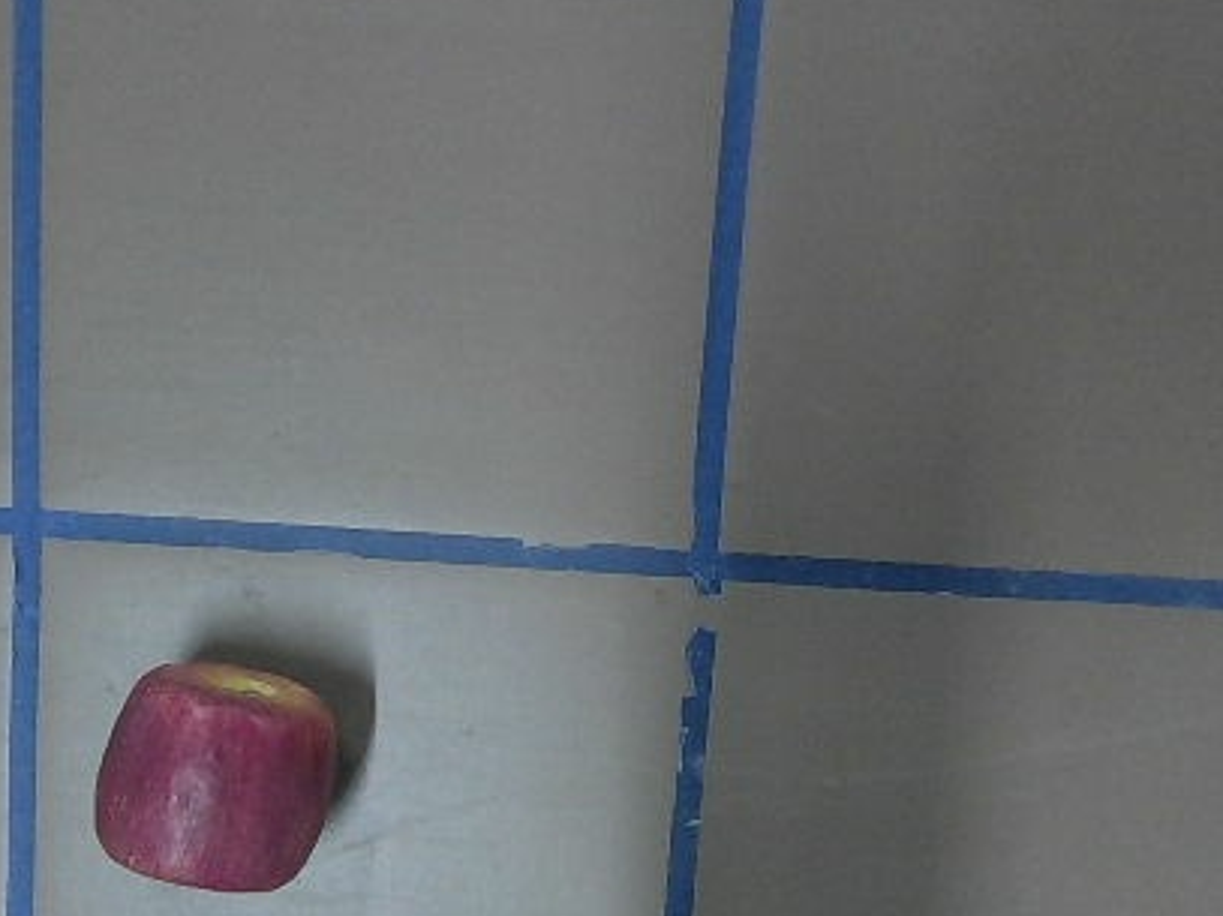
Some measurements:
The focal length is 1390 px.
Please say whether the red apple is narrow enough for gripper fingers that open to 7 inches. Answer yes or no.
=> Yes
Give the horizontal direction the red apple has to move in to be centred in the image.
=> right
